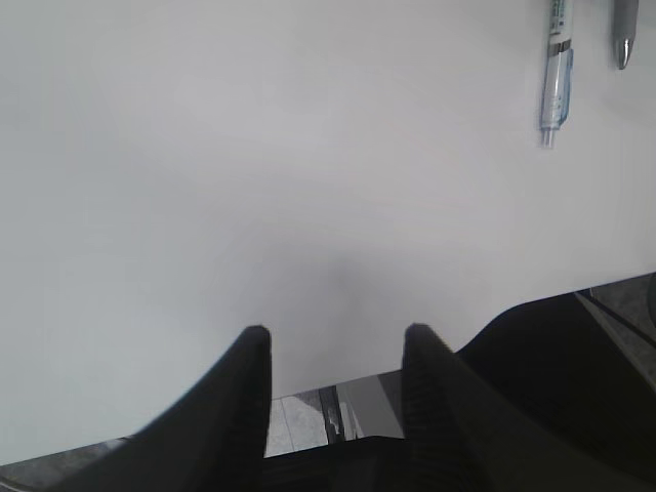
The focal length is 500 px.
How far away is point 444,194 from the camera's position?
0.952 ft

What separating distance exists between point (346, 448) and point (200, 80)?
24.9 cm

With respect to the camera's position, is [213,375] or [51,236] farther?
[51,236]

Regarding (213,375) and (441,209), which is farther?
(441,209)

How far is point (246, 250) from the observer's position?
286mm

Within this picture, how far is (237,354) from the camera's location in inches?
3.98

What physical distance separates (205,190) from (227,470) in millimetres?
216

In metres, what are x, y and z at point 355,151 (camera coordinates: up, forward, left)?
(0.043, 0.280, -0.015)

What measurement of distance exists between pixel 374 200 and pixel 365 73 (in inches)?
2.73

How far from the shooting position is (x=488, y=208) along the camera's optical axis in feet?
0.967

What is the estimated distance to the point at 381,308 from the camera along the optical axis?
0.988ft

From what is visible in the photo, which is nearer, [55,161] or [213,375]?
[213,375]

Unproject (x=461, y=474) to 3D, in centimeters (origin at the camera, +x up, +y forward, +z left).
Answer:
(-3.7, 7.7, -2.0)

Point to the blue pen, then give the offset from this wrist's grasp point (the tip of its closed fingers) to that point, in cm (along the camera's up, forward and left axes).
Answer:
(556, 77), offset (11.3, 15.2, -11.9)

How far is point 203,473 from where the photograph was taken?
6.4 centimetres

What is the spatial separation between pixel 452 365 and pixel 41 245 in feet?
0.833

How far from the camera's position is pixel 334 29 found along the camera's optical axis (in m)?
0.266

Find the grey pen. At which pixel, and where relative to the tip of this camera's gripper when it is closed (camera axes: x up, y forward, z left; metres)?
(622, 31), offset (0.138, 0.154, -0.156)

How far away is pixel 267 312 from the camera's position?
29.5 cm
